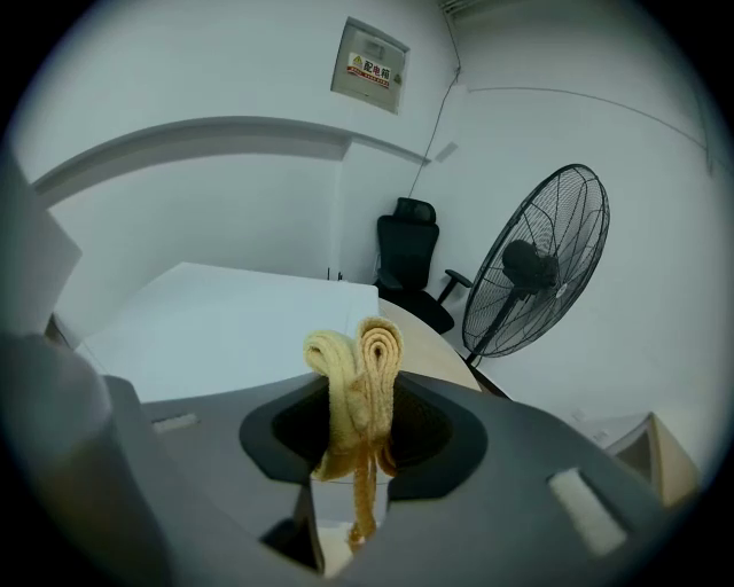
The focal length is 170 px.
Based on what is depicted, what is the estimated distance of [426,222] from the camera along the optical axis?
1233 millimetres

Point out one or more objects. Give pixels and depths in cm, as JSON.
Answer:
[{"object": "cloth", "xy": [358, 361], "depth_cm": 8.3}]

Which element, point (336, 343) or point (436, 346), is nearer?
point (336, 343)

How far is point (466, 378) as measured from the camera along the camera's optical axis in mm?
453

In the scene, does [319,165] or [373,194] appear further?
[373,194]

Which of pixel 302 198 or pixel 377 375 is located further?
pixel 302 198

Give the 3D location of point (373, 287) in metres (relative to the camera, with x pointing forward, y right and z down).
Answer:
(0.310, 0.012, -0.004)

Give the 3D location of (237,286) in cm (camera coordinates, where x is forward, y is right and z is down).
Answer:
(26.0, -22.2, -0.5)

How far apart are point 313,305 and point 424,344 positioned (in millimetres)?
431

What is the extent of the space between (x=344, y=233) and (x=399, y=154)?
66.9cm

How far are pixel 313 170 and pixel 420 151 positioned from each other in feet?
2.474

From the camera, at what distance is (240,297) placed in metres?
0.240

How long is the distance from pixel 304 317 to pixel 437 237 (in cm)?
133.1

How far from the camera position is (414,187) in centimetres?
118.4

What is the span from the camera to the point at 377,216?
3.899ft

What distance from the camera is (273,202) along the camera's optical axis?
88.6cm

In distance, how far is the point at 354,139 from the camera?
82.2 cm

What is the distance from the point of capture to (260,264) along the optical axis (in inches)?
40.46
